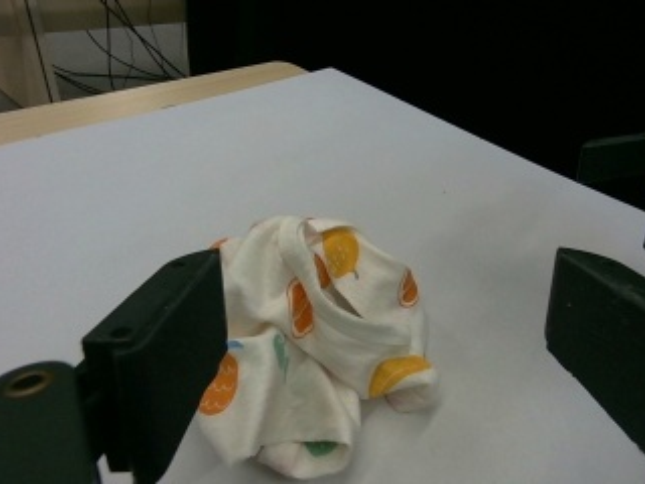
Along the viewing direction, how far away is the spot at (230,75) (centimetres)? That's 62.5 centimetres.
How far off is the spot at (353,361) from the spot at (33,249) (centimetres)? About 22.3 centimetres.
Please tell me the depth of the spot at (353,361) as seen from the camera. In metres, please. Approximately 0.217 metres.
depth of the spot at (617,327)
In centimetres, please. That's 6.8 centimetres.
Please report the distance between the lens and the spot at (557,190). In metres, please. The spot at (557,190) sits about 0.465 metres away.
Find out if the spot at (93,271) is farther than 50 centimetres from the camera no
